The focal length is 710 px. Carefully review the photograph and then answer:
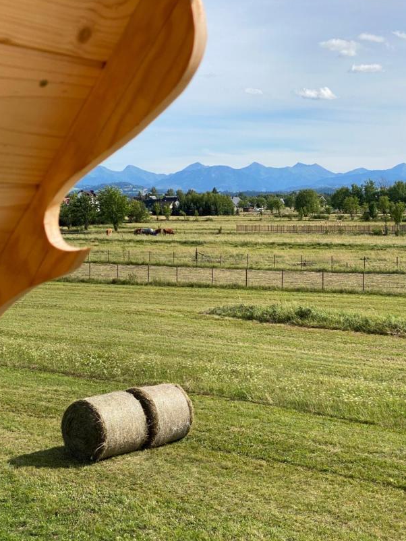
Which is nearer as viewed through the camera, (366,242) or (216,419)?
(216,419)

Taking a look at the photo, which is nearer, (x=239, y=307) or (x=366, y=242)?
(x=239, y=307)

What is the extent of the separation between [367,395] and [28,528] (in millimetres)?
8580

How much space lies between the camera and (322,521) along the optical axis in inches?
377

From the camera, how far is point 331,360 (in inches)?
760

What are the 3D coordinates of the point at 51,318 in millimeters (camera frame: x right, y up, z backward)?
(-5530, -1749, -26063)

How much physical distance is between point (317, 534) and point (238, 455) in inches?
117

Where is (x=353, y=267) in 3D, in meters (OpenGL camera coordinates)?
(9.14, 0.16, -43.26)

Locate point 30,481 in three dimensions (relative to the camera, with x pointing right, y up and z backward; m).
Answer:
(-2.57, -3.15, -10.69)

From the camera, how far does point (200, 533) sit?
9072 millimetres

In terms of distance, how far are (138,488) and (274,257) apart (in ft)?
136

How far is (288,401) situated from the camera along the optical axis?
15158 mm

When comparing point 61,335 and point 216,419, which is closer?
point 216,419

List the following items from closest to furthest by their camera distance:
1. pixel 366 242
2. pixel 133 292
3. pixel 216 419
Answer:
pixel 216 419, pixel 133 292, pixel 366 242

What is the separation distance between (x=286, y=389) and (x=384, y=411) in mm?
2407

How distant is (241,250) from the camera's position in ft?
203

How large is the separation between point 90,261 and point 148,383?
31.5m

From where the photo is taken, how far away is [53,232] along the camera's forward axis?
1967 millimetres

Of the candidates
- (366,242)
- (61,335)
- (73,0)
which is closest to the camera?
(73,0)

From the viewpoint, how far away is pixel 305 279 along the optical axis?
3821cm

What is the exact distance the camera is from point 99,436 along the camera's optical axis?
1128 centimetres

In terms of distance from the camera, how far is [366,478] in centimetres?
1108

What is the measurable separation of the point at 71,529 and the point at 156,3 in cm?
856
